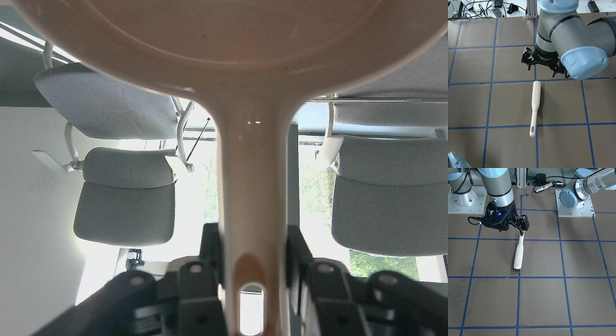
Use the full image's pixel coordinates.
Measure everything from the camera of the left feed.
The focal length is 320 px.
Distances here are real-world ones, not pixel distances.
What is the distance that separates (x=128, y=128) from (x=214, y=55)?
1288 mm

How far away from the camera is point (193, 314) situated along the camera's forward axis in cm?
8.4

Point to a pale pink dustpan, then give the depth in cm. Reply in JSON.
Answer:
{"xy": [251, 76], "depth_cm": 14.3}

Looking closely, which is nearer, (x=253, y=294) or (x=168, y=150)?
(x=253, y=294)

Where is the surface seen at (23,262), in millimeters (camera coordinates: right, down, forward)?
(-950, 447, 1505)

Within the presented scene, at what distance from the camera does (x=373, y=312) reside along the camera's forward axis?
0.337 ft

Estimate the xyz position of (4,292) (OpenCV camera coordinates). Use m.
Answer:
(-1.009, 0.568, 1.459)

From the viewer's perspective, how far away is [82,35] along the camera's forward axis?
0.135m

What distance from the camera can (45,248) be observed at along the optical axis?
60.25 inches

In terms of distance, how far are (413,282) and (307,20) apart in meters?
0.117

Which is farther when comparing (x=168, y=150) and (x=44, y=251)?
(x=44, y=251)

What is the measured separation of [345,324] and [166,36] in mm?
139

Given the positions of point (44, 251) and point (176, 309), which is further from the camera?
point (44, 251)

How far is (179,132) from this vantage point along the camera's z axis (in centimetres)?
130.2

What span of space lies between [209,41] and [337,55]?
0.060 meters

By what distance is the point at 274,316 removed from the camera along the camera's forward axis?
0.135 metres

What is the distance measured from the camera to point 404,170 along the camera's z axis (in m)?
1.133

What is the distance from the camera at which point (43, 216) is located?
1.584 metres
